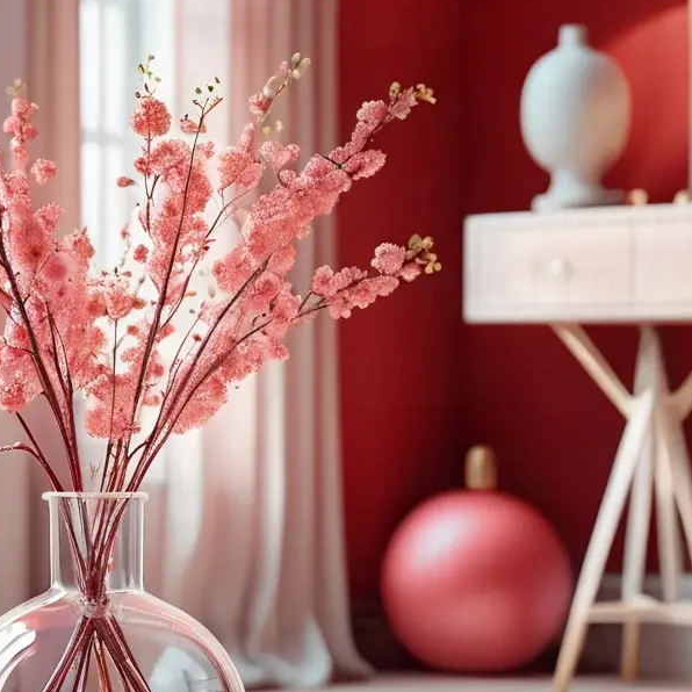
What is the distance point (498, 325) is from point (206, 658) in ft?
9.62

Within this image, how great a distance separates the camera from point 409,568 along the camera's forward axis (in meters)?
4.85

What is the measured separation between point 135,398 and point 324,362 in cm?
242

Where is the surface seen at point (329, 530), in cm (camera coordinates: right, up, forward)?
(-4, -43, 490)

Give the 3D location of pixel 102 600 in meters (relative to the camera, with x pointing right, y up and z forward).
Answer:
(-0.29, -0.30, 2.46)

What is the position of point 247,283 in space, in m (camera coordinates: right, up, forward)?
(-0.12, 0.07, 2.45)

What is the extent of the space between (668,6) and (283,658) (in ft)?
5.87

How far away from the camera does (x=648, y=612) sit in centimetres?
452

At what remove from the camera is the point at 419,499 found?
17.4 ft

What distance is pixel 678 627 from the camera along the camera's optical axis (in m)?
4.96

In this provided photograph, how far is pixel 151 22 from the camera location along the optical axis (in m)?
4.63

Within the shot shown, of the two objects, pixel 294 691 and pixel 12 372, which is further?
pixel 294 691

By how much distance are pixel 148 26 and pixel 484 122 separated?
3.57 ft

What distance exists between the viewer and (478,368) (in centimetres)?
538

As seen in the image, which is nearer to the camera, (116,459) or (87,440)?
(116,459)

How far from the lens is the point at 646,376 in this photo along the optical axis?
458 centimetres

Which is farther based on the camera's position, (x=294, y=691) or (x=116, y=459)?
(x=294, y=691)

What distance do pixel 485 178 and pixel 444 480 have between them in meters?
0.78

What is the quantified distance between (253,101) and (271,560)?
94.9 inches

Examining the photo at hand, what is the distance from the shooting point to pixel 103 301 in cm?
242

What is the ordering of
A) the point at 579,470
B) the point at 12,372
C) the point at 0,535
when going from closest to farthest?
the point at 12,372
the point at 0,535
the point at 579,470

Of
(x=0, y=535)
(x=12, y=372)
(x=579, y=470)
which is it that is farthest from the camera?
(x=579, y=470)

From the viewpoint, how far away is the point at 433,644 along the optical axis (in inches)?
191
